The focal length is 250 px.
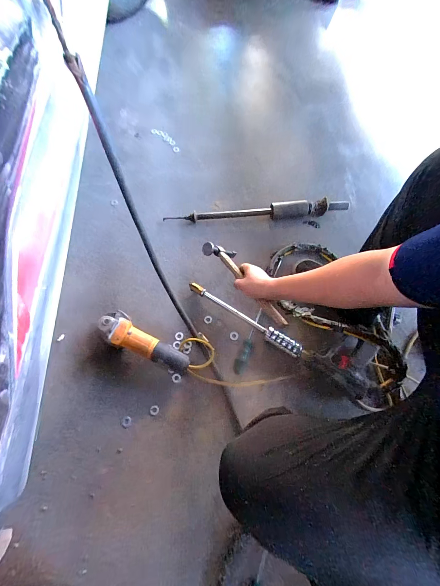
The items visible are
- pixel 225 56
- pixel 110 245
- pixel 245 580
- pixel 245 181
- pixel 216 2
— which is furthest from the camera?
pixel 216 2

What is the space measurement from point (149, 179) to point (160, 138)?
237 millimetres

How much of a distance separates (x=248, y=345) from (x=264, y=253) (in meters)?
0.325

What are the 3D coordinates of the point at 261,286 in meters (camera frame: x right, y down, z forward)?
(0.100, -0.014, 0.598)

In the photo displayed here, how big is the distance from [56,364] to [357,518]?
2.365ft

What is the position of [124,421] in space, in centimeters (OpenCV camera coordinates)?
(-24.5, 32.9, 63.7)

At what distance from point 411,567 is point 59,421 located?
71.2 centimetres

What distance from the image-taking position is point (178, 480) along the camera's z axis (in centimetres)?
59.7

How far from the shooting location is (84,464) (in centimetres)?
59.5

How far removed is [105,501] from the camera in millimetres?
575

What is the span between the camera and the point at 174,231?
2.764ft

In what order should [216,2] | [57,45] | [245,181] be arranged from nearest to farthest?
[57,45] → [245,181] → [216,2]

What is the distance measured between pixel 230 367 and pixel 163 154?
2.737 ft

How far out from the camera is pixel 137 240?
33.39 inches

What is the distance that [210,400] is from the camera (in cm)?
68.1

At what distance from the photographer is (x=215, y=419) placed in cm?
65.4

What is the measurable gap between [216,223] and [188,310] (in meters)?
0.325

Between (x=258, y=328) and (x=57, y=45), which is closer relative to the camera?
(x=57, y=45)

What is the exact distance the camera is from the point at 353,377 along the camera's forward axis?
66.1 centimetres

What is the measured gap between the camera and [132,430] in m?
0.630

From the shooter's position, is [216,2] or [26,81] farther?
[216,2]

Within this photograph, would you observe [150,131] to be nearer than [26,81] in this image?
No

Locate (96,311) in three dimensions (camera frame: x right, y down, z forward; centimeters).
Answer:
(-36.5, 5.5, 73.9)
